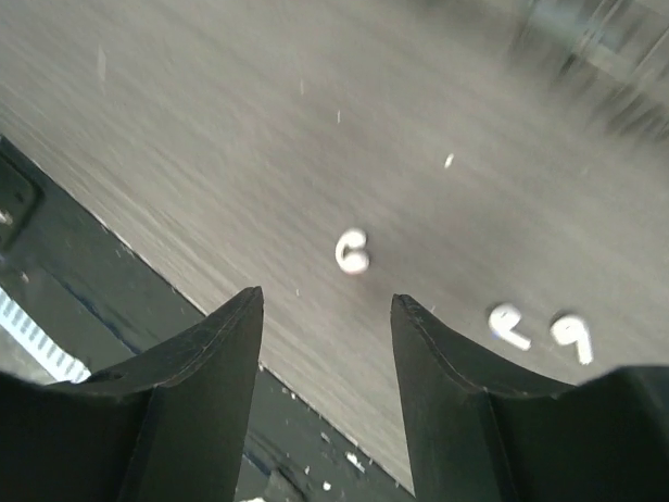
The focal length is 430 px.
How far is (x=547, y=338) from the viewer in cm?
26.3

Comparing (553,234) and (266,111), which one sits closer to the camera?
(553,234)

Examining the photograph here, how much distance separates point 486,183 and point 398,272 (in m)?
0.080

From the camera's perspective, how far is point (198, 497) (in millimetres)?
82

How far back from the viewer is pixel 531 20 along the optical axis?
0.866 ft

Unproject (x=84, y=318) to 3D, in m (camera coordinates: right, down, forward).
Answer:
(-0.198, 0.054, 0.333)

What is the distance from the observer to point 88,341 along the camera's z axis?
332 mm

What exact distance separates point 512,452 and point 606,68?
0.918ft

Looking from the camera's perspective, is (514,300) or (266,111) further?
(266,111)

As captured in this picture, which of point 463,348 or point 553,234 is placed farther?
point 553,234

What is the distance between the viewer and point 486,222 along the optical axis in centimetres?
27.1

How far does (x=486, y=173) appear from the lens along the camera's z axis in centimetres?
27.0

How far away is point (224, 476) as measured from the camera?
9.7 cm

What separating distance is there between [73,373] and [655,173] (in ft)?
1.419

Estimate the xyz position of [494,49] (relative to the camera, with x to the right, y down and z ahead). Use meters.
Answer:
(0.102, -0.128, 0.269)

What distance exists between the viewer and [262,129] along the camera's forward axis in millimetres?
303

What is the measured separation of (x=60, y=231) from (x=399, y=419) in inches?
11.77
